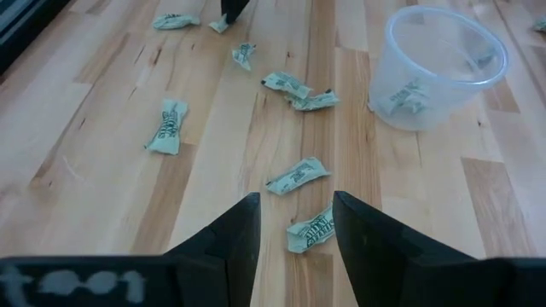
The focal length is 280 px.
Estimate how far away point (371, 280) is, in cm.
7.6
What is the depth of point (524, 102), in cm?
33.1
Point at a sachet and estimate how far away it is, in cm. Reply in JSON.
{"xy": [311, 230], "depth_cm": 22.0}
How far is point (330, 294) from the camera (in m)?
0.207
